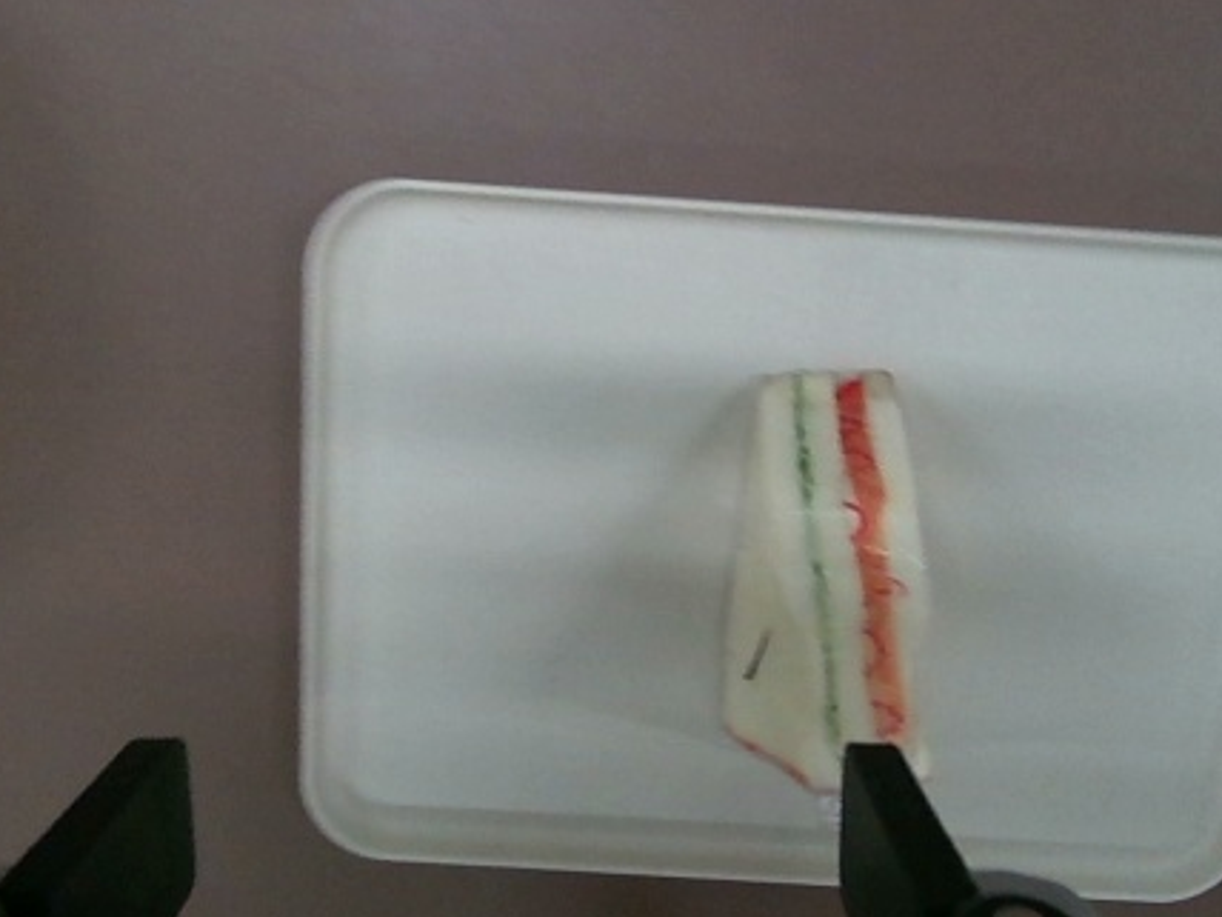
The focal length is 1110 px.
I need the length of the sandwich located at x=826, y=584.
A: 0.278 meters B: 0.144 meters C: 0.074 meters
B

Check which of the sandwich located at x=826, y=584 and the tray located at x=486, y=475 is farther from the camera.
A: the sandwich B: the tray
B

